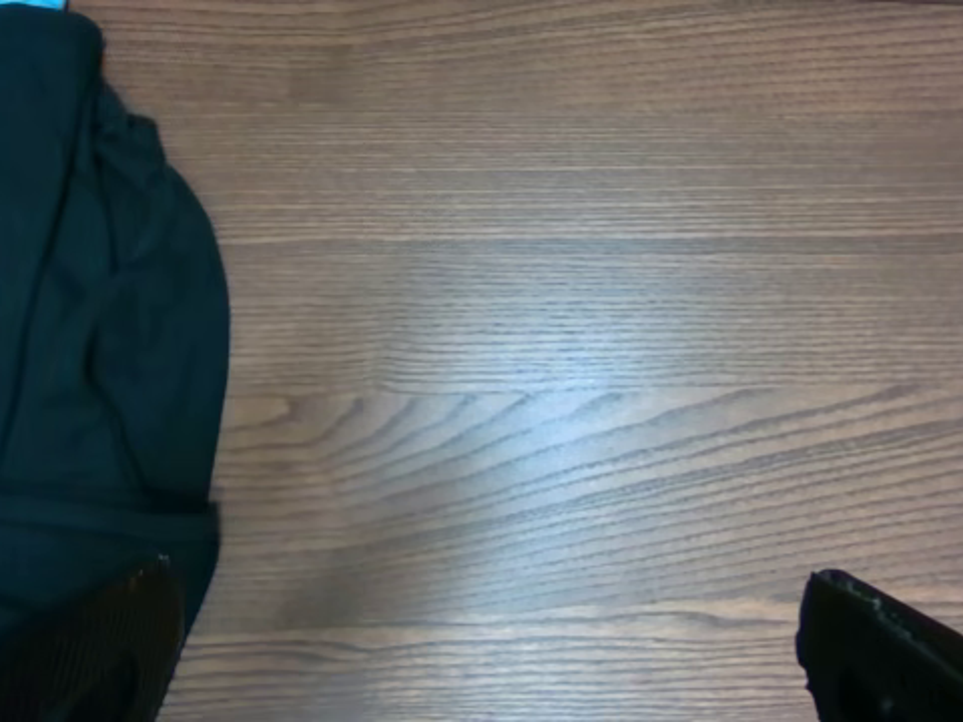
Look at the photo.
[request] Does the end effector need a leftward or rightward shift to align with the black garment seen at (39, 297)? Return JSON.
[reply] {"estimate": "left"}
